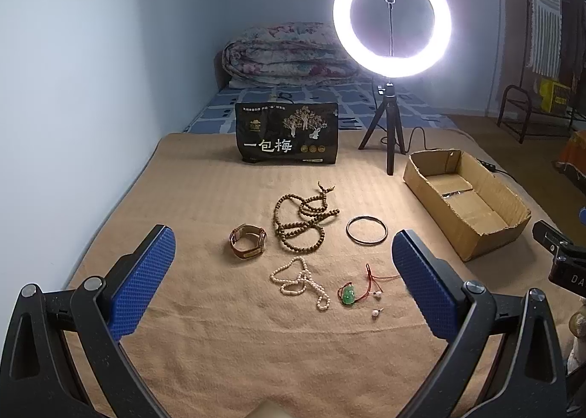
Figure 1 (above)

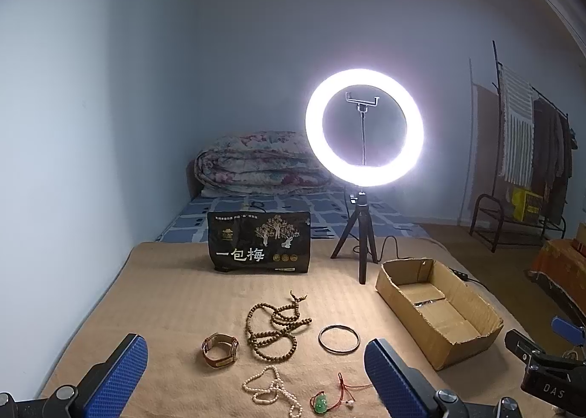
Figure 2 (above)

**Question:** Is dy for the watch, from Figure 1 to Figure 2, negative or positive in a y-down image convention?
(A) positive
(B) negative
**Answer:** (A)

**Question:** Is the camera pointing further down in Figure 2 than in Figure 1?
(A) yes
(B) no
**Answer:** (B)

